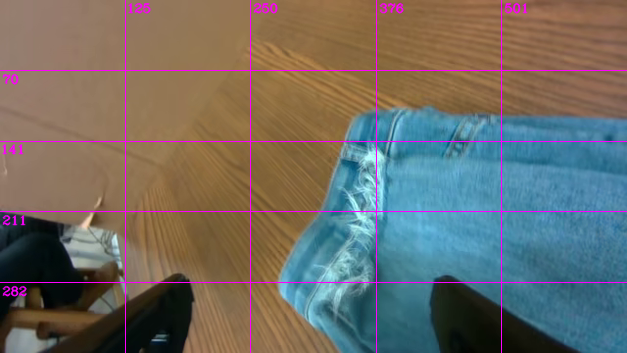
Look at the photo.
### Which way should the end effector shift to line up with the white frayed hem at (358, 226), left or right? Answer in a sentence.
Compared with the jaws, the white frayed hem at (358, 226) is off to the right.

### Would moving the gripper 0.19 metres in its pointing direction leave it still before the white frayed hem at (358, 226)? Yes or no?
No.

